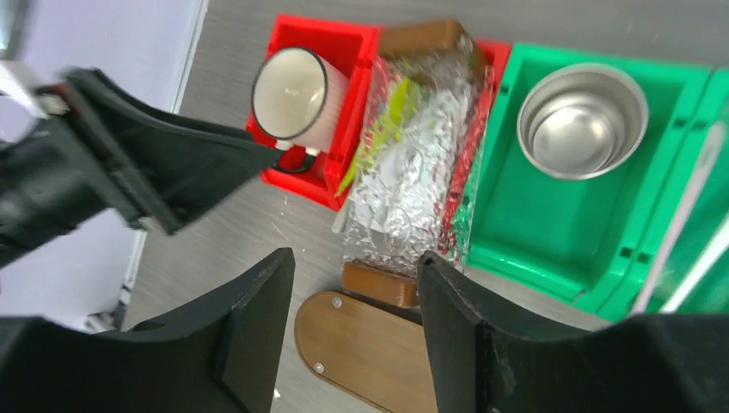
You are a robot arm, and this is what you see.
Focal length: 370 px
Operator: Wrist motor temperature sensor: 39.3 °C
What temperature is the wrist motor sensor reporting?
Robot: 39.3 °C
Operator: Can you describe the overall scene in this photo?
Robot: Seen from above, a grey surface holds a red bin and green bins, with a white mug in the red one and a metal cup in a green one. A shiny, crinkled silver package with brown ends lies between them, and a brown rounded board is below. Black gripper fingers reach in from the bottom edge, and another dark, blurry gripper-like device is at the left.
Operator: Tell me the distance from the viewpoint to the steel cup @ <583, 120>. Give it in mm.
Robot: 321 millimetres.
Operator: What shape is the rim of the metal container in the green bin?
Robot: Its rim is round.
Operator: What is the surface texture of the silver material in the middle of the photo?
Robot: It is crinkled and shiny, like crumpled foil or plastic.
